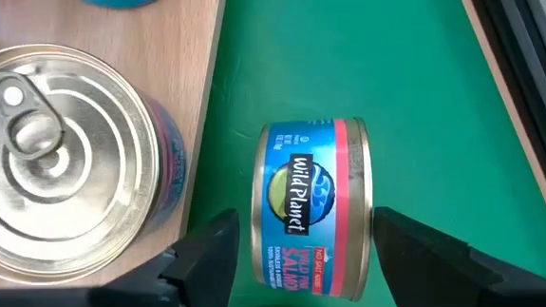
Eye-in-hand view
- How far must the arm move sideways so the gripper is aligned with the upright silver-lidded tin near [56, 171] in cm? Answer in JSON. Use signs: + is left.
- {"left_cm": 8.7}
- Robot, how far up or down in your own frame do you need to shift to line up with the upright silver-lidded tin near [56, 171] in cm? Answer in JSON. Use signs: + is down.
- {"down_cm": -1.8}
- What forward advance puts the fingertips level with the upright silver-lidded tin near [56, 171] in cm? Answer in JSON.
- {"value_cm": 0.6}
